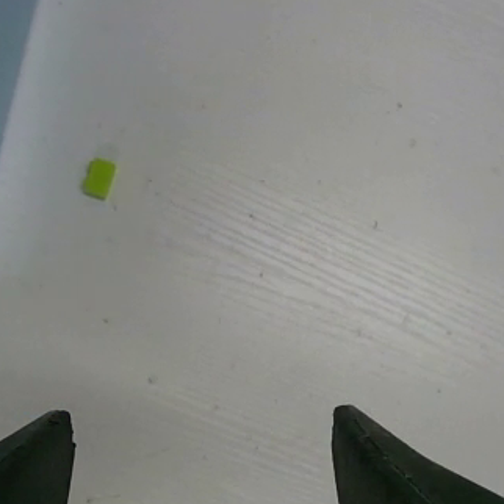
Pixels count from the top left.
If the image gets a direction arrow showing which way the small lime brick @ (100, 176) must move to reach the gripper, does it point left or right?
right
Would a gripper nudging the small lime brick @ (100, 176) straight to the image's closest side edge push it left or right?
left
